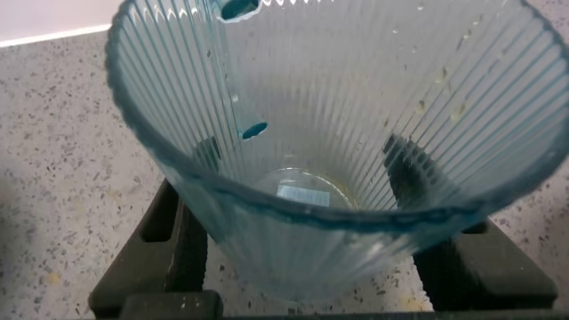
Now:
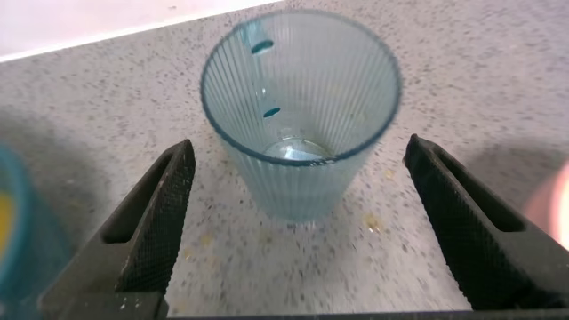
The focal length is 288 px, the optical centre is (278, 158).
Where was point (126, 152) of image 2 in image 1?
[67, 186]
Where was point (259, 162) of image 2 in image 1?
moved
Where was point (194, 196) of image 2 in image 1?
hidden
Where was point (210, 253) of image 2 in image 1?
out of view
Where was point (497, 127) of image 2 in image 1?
out of view
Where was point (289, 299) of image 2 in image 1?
out of view
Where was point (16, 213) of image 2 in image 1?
out of view
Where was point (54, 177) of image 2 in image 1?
out of view
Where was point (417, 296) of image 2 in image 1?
out of view
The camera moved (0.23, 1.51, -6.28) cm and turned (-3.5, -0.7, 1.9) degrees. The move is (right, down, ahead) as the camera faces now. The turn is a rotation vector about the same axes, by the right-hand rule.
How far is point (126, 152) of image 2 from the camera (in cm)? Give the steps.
In image 1: (67, 186)
Lens distortion: small
Without the rotation = (67, 186) rotated by (3.5, 0.7, -1.9) degrees = (74, 175)
Shift in x = 74 − 126 = -52 px
Pixels from centre = 74 − 278 = -204 px
Depth = (focal length × move right − pixels from centre × move ahead) ÷ shift = (288 × 0.23 − (-204) × (-6.28)) ÷ (-52) = (66.24 − 1281.12) ÷ (-52) = -1214.88 ÷ (-52) = 23.4 cm
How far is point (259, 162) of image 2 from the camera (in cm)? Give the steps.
In image 1: it moved, so can't triangulate
Depth by eye ≈ 10.7 cm
